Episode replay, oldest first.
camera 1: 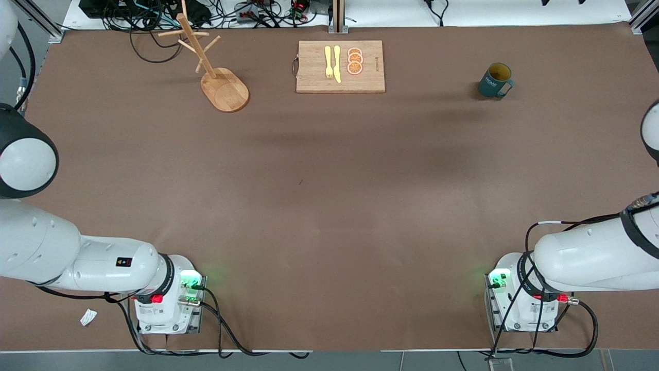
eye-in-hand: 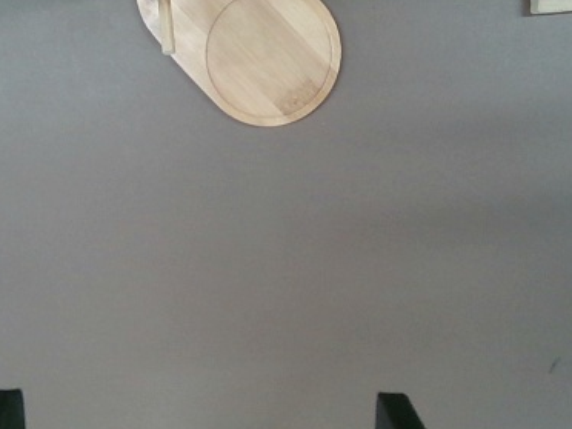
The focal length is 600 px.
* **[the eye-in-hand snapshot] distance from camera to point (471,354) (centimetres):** 65
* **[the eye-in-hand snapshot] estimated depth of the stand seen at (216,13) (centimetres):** 56
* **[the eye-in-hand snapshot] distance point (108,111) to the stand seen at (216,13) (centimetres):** 14
